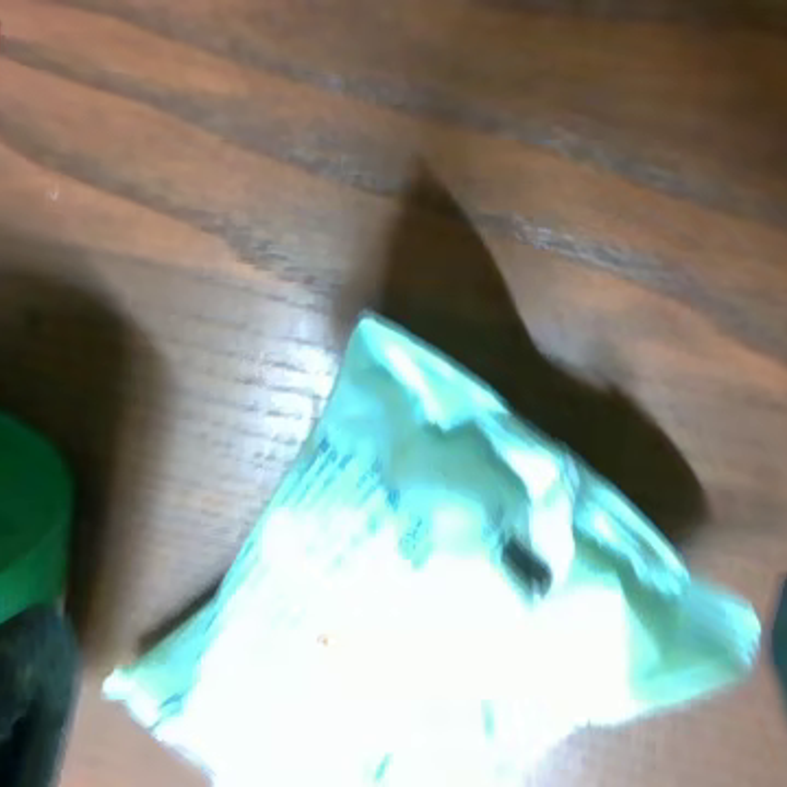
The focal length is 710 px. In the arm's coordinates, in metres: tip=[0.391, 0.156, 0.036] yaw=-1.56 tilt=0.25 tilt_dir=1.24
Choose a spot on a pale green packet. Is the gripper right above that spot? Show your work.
Pale green packet: pixel (462, 611)
Going straight down, the gripper lands at: (417, 612)
Error right in the picture ≈ 0.006 m
Error up in the picture ≈ 0.002 m
Picture right, in the arm's axes = (cos(yaw), sin(yaw)) = (cos(-1.56), sin(-1.56)) = (0.011, -1.000)
Picture up, in the arm's axes = (-sin(yaw), cos(yaw)) = (1.000, 0.011)
Move = error right · picture right + error up · picture up = 0.006 · (0.011, -1.000) + 0.002 · (1.000, 0.011) = (0.002, -0.006) m
Target = tip + move = (0.391, 0.156) + (0.002, -0.006) = (0.393, 0.150) m
Distance to move = √(0.002² + (-0.006)²) = 0.006 m
Lined up (within 0.02 m)? 0.006 < 0.02, so yes
